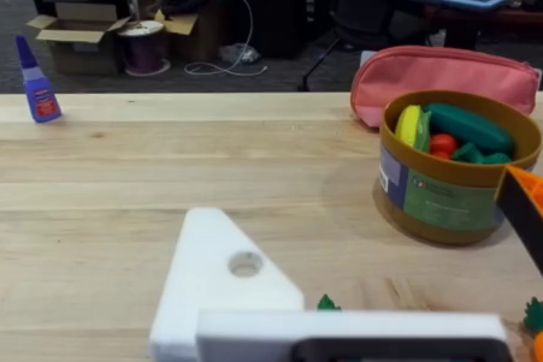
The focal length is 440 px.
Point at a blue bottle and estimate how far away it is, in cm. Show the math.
Position in the image: (37, 84)
Opposite edges: (20, 35), (48, 121)
Size in the image = √((48 − 20)² + (121 − 35)²) = 90 px
Actual size ≈ 11.4 cm
Depth = focal length × actual size / size in the image = 440 × 11.4 / 90 = 55.7 cm
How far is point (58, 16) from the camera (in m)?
3.002
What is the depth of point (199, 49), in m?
3.042
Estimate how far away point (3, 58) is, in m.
3.275
